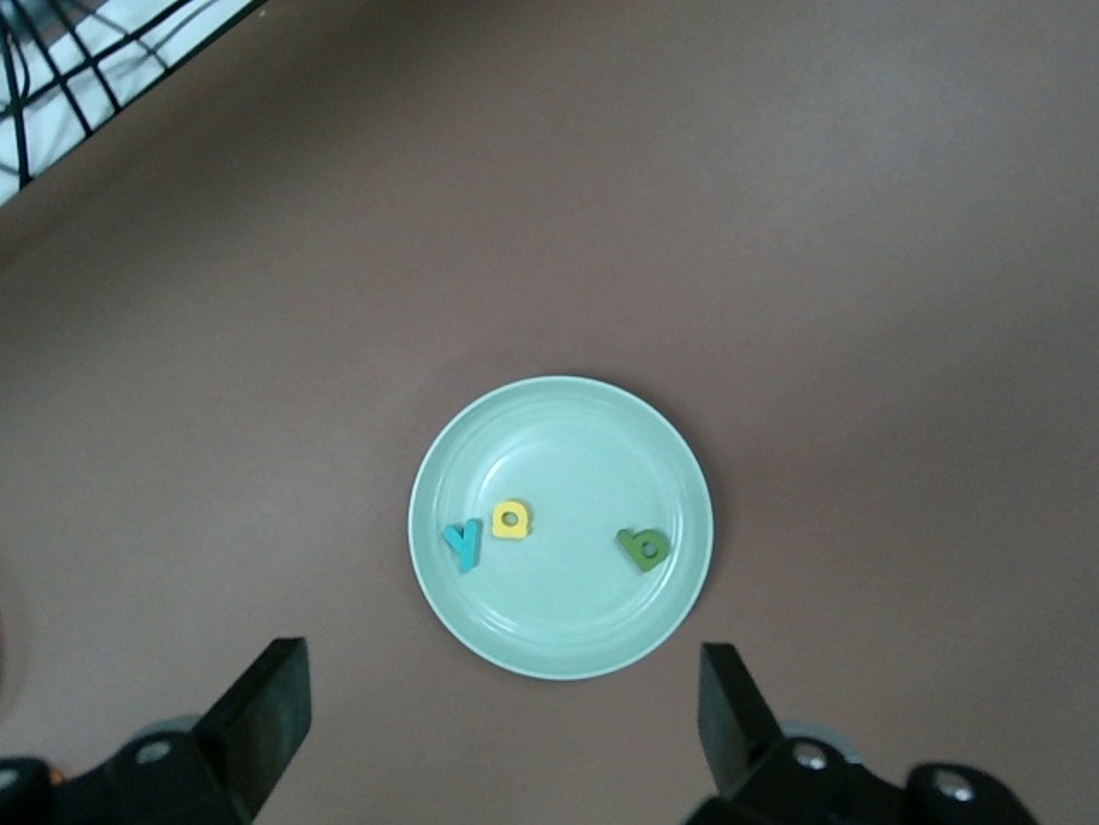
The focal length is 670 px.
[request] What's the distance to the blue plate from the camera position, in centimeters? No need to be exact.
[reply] Roughly 45 cm from the viewpoint.
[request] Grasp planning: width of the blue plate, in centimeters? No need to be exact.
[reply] It's about 20 cm across.
